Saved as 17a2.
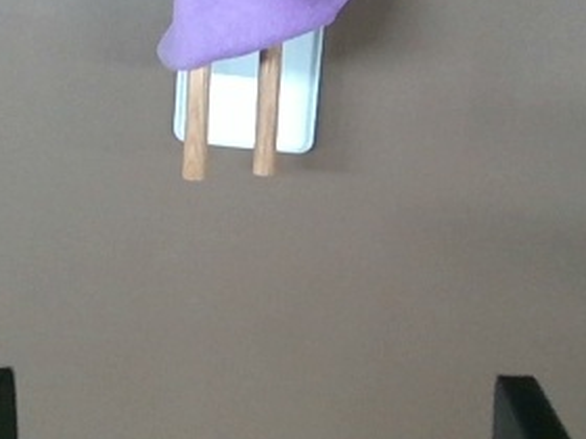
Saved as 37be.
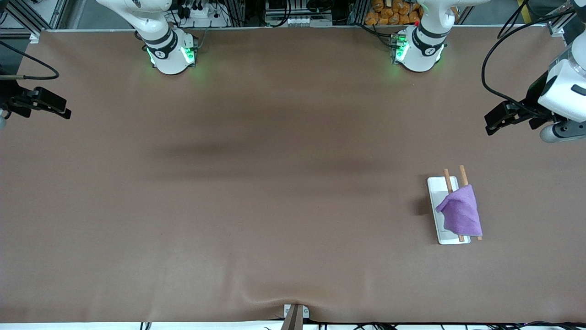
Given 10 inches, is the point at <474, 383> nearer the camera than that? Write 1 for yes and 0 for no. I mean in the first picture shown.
0

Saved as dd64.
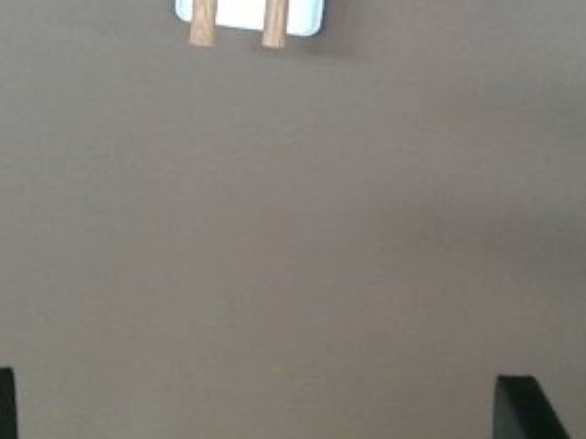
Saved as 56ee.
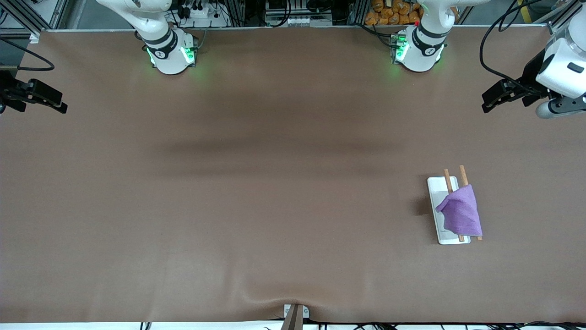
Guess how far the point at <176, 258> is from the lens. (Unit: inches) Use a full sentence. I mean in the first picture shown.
Measured from the camera, the point at <176, 258> is 25.4 inches away.

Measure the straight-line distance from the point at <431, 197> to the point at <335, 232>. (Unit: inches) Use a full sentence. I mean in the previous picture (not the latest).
The distance from the point at <431, 197> to the point at <335, 232> is 3.1 inches.

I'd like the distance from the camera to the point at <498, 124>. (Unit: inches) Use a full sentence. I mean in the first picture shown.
The point at <498, 124> sits 23.5 inches from the camera.

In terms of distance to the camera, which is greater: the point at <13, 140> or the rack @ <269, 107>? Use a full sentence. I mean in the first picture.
Looking at the point at <13, 140> and the rack @ <269, 107>, the one further back is the point at <13, 140>.

